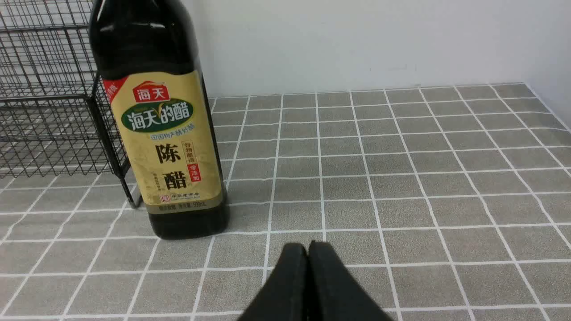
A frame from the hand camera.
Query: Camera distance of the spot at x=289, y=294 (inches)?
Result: Roughly 3.4in from the viewpoint.
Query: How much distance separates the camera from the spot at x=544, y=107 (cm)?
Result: It's 51.4cm away.
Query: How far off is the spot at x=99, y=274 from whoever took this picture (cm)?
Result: 33.7cm, roughly.
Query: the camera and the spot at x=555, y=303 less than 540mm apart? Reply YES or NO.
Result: YES
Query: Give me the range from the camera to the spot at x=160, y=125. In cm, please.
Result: About 29.3cm.
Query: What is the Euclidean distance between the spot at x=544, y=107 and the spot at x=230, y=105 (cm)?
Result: I'd say 41.2cm.
